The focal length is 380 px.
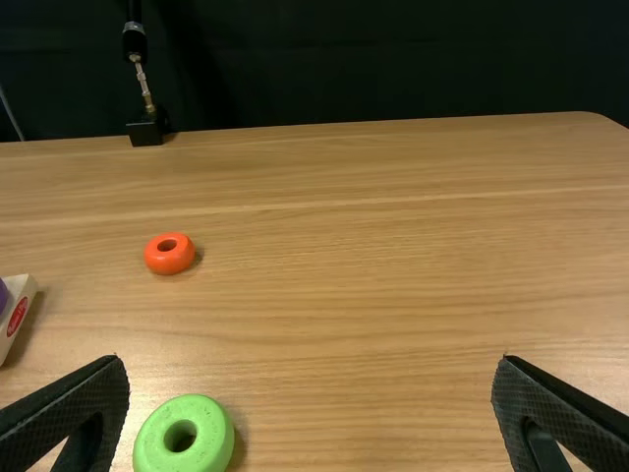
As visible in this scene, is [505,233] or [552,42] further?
[552,42]

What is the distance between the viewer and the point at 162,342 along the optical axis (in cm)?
27.9

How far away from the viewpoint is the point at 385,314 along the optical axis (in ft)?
0.95

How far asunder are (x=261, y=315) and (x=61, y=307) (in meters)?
0.17

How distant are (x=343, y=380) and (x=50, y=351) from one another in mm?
214

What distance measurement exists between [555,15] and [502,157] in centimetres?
30.5

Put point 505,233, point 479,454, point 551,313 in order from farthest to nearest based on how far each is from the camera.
point 505,233 > point 551,313 > point 479,454

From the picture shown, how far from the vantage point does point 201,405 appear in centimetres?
21.7

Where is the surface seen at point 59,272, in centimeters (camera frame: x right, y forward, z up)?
(-22.8, 34.7, -3.2)

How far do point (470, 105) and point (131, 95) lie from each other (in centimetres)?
61.4

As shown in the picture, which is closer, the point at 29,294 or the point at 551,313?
the point at 551,313

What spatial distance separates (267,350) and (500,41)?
2.071 feet

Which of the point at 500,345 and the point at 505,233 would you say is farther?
the point at 505,233

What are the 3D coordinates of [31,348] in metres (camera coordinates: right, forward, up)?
(-0.205, 0.280, -0.082)

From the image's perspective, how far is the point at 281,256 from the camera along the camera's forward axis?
13.82 inches

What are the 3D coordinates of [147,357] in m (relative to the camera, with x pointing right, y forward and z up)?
(-0.114, 0.269, -0.085)

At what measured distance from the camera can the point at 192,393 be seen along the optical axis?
24.5cm

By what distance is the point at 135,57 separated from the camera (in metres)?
0.54

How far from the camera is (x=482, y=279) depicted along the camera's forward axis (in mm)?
315

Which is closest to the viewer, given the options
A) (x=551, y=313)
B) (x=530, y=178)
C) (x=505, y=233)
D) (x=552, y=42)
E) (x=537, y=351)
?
(x=537, y=351)

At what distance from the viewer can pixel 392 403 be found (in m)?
0.23

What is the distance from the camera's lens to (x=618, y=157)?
18.48 inches

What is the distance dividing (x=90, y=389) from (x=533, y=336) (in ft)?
0.92
